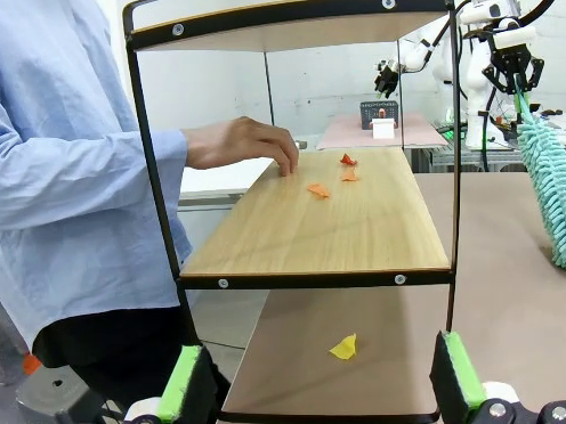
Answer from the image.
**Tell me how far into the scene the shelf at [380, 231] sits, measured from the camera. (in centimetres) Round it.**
Its depth is about 33 centimetres.

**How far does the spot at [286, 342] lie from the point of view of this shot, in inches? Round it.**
Roughly 18 inches.

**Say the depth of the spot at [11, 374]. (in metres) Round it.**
It's about 1.57 metres away.

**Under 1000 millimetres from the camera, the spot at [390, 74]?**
no

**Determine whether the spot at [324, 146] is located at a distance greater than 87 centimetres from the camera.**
yes

